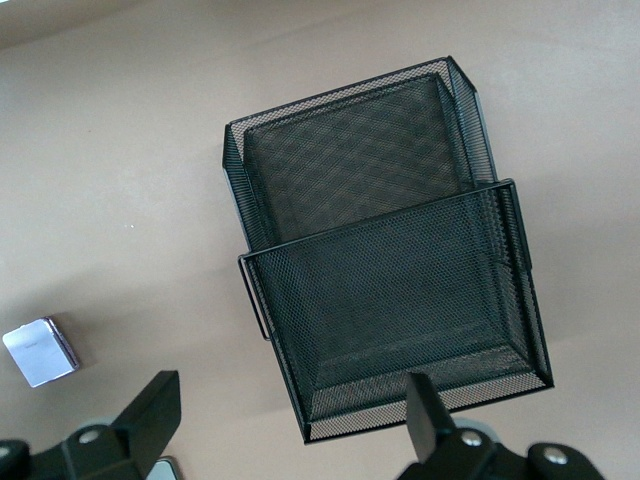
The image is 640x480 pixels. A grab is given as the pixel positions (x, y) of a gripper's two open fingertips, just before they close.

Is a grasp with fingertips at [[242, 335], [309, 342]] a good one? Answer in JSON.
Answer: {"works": true}

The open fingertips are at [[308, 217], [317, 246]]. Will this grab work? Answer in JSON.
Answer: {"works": false, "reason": "off_balance"}

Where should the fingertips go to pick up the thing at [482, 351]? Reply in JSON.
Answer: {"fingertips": [[363, 205], [371, 233]]}

